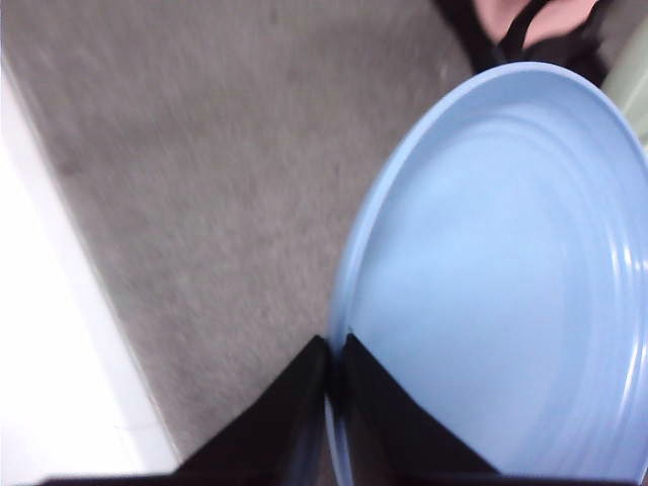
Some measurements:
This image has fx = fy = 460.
Question: Is the separation between the blue plate located at <507, 284> and the camera under 8 cm?
Answer: no

Question: How far away does the point at <265, 201> sit from the point where this was shot, in cm? No need to be exact. Digits only.
Answer: 26

Question: Distance of the point at <353, 148> from the lens, in cm? No need to be exact. Digits only.
Answer: 29

Question: Tell me the distance from the viewpoint to the point at <50, 464>. Answer in cm. No need to be exact. Digits only.
Answer: 19

Question: Depth to the point at <479, 216>, please. Answer in cm. No need to be exact. Digits only.
Answer: 17

Question: Could you tell me how far apart the blue plate located at <507, 284> and the point at <527, 466> really are, in cm? No need to be exact. Digits only.
Answer: 7

Question: Checking: how far is the point at <443, 441> from my camera right now, in cm? No need to be exact. Digits only.
Answer: 7

Question: quick check: the point at <291, 340> or the point at <527, 466> closer to cam?
Answer: point at <527, 466>

